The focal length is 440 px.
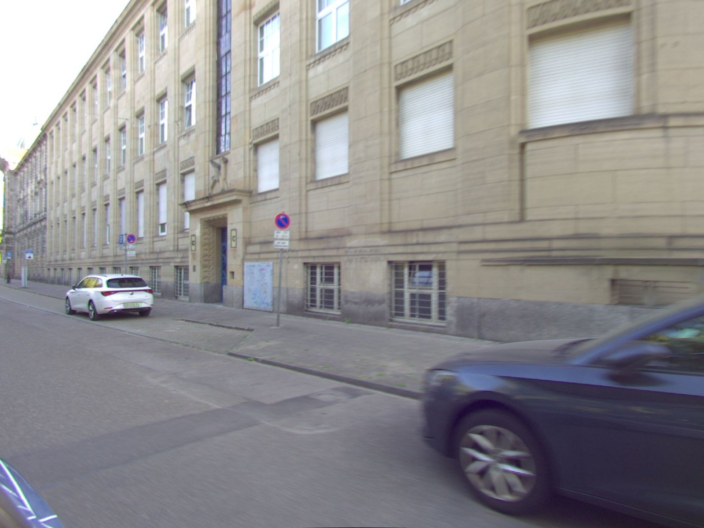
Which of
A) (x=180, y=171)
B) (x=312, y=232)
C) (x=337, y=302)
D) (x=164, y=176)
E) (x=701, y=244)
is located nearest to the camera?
(x=701, y=244)

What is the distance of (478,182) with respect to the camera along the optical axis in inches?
344

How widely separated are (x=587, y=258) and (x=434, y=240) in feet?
10.4

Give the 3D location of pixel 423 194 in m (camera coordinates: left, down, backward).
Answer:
(-1.63, -1.52, -9.91)

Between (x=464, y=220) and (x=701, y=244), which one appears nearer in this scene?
(x=701, y=244)

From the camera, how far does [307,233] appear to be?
1310cm

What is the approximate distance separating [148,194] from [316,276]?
1461 centimetres

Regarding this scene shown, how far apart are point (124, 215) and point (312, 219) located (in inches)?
698

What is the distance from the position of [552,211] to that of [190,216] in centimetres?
1507

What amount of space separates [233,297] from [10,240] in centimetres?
6826

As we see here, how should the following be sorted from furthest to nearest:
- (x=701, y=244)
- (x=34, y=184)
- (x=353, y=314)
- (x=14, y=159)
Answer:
(x=14, y=159), (x=34, y=184), (x=353, y=314), (x=701, y=244)

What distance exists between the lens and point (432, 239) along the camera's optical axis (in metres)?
9.51

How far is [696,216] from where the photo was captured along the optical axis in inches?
275

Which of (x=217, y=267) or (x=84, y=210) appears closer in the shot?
(x=217, y=267)

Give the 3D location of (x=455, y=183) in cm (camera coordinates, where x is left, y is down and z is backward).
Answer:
(-221, -166, -927)

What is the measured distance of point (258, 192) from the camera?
15566mm

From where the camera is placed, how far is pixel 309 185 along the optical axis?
1300 centimetres

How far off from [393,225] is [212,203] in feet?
28.6

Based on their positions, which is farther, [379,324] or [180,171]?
[180,171]

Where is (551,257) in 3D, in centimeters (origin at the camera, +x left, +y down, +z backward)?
(-354, -12, -772)

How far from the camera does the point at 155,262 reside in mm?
21959

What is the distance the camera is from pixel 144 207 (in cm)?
2344

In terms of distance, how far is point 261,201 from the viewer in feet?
49.4
